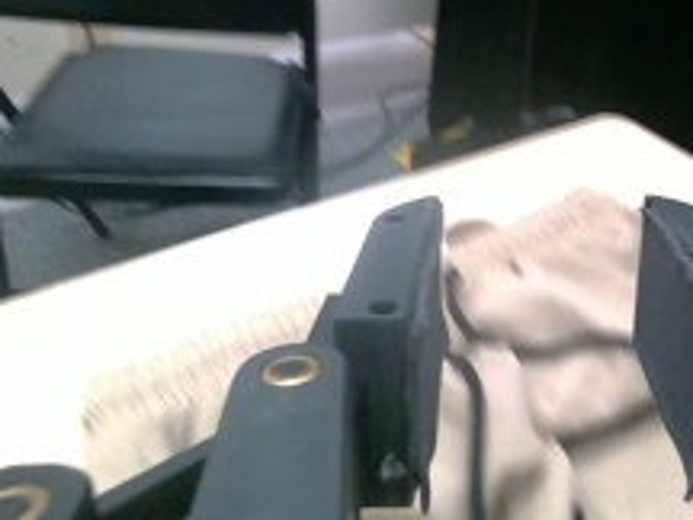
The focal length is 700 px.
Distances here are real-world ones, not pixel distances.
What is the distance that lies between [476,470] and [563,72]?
4.742ft

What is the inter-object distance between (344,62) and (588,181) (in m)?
1.435

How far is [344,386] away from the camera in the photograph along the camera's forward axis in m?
0.072

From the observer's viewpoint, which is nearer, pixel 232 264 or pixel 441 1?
pixel 232 264

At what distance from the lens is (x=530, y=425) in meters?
0.360

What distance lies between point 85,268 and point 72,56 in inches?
17.24

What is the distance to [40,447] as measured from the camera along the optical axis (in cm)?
35.5

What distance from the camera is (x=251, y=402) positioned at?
71 millimetres

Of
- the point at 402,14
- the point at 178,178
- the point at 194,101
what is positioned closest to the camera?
the point at 178,178

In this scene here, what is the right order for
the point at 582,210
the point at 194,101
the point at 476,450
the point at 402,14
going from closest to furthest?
the point at 476,450, the point at 582,210, the point at 194,101, the point at 402,14

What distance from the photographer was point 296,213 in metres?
0.499

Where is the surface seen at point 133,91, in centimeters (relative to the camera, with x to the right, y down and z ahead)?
(-31.5, -25.6, 111.0)

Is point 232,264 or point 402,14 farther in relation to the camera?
point 402,14

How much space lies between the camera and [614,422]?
0.362m

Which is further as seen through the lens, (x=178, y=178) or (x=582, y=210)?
(x=178, y=178)

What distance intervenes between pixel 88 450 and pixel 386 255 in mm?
302

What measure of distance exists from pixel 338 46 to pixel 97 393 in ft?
5.221

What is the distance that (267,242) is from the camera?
1.558 feet

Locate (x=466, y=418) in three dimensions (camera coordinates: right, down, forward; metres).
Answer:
(0.063, 0.082, 0.361)

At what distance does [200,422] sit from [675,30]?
50.44 inches

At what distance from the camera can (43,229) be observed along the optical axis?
1.544m

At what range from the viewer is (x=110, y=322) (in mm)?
417

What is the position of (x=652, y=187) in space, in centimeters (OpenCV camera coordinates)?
(25.2, -5.9, 54.1)
